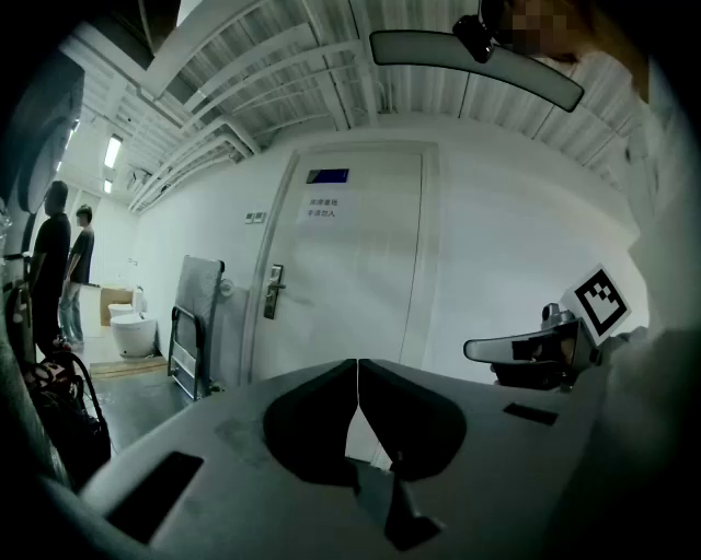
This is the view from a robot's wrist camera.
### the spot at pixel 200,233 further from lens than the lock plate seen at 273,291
Yes

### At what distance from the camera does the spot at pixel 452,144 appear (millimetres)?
826 mm

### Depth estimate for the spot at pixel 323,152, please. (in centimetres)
102.3 cm

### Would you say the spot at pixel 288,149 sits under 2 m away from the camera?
Yes

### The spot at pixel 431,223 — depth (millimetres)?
800 mm

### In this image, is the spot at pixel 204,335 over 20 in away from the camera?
Yes

